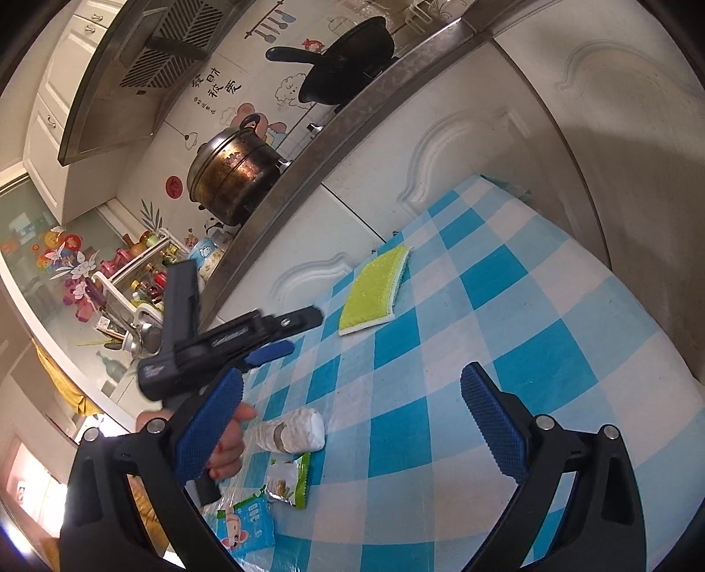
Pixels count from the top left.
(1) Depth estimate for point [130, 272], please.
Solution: 693 mm
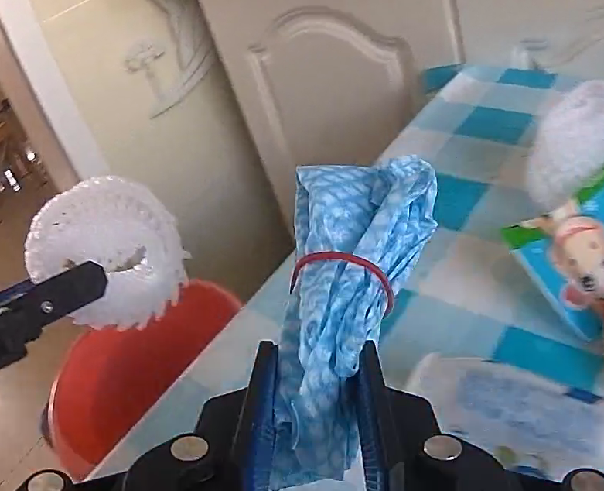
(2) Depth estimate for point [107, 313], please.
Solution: 229 mm
